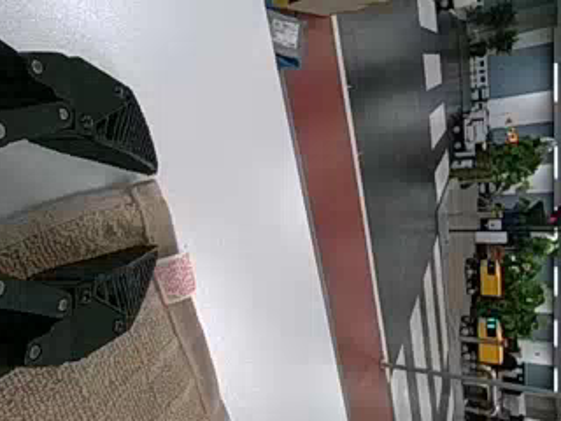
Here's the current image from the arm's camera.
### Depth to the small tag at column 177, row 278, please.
Around 0.7 feet.

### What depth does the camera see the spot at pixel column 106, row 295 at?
0.5 feet, roughly.

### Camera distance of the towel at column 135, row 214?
0.6 feet from the camera.

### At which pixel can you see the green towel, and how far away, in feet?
This photo doesn't show any green towel.

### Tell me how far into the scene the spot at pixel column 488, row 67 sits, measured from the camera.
Depth: 37.7 feet.

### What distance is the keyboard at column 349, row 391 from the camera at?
I can't answer that: there isn't a keyboard in the photo.

